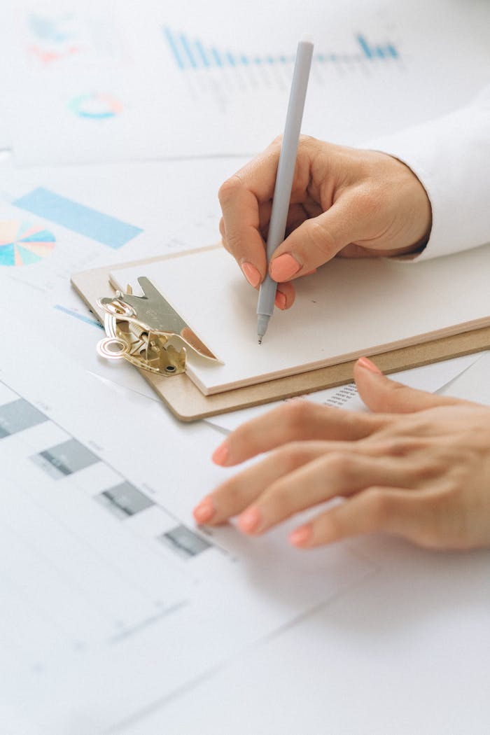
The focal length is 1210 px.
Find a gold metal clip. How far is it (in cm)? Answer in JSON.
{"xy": [147, 331], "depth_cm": 49.3}
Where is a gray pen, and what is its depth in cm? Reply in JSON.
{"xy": [285, 177], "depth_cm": 50.8}
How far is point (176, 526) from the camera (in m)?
0.422
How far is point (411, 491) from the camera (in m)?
0.415
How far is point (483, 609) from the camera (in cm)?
40.5
